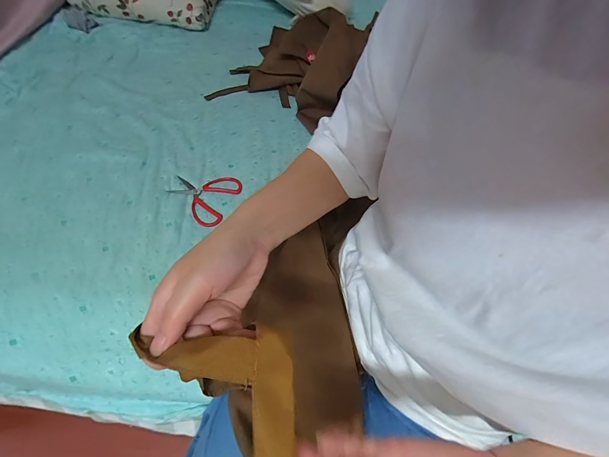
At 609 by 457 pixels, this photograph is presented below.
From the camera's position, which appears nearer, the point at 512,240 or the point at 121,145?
the point at 512,240

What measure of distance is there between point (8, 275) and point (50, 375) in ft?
0.677

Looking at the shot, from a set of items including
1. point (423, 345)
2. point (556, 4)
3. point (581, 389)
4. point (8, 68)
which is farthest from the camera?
point (8, 68)

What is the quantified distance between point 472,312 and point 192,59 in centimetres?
109.9

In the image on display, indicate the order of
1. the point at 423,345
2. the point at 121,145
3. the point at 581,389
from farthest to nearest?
the point at 121,145
the point at 423,345
the point at 581,389

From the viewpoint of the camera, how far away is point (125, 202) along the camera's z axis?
0.650 m

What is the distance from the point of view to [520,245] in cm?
19.4

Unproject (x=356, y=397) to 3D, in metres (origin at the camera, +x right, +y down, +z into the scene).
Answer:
(0.070, 0.227, 0.395)

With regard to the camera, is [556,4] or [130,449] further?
[130,449]

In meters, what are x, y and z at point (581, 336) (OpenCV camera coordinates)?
(0.173, 0.068, 0.184)

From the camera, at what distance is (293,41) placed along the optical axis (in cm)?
90.0

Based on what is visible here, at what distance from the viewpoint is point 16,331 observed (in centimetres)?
50.1

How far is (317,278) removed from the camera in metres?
0.475

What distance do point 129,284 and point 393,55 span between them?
555mm

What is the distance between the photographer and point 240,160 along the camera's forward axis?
73.5 cm

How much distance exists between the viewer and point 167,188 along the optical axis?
673mm

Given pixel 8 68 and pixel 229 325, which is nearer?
pixel 229 325

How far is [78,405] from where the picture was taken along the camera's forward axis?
53.2 cm

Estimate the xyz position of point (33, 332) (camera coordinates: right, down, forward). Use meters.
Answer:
(-0.464, 0.178, 0.502)

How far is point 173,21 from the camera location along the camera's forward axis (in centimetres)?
106.9

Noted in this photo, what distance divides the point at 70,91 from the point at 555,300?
1156 millimetres

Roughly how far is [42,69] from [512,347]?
1.279 metres

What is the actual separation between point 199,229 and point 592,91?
0.603 metres
